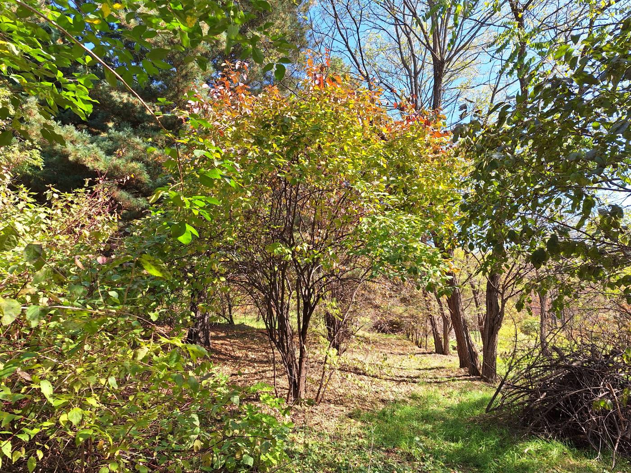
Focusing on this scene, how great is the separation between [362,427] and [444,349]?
855cm

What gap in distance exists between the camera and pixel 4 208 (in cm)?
296

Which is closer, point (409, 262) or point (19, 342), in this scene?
point (19, 342)

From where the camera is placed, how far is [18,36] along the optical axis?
1.58m

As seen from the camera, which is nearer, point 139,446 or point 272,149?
point 139,446

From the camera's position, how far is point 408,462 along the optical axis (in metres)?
3.59

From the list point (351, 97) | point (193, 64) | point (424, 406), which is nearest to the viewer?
point (351, 97)

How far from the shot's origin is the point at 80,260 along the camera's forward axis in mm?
2533

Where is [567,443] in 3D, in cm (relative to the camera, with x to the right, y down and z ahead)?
(291, 240, 396)

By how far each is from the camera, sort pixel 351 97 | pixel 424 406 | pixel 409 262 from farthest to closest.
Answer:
pixel 424 406 → pixel 351 97 → pixel 409 262

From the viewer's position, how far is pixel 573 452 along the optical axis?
3785 mm

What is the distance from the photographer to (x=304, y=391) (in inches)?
202

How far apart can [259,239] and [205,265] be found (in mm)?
1002

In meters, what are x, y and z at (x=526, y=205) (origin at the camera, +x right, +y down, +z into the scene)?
(1.34, -0.20, 2.18)

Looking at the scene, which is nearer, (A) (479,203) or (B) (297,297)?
(A) (479,203)

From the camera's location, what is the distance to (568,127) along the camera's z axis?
1.93 m

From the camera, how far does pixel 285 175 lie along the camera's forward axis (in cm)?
344

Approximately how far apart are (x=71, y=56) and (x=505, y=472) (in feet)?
15.9

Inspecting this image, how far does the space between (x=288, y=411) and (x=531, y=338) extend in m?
4.42

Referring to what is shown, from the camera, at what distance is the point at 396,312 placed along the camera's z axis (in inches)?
338

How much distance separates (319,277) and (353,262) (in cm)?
56

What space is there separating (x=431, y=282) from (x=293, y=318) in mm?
4776

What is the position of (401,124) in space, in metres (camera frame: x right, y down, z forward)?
(1.24, -1.61, 4.91)
